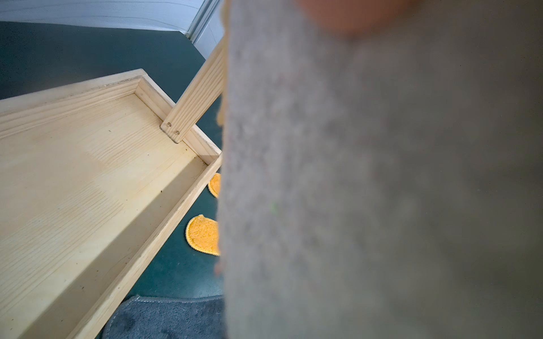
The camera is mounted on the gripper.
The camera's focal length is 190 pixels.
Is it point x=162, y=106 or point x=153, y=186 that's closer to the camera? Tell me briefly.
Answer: Looks like point x=153, y=186.
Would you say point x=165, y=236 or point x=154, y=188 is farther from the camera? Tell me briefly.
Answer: Point x=154, y=188 is farther.
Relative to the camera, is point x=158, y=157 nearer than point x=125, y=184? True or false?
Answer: False
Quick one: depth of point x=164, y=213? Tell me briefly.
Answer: It's 327 millimeters away.
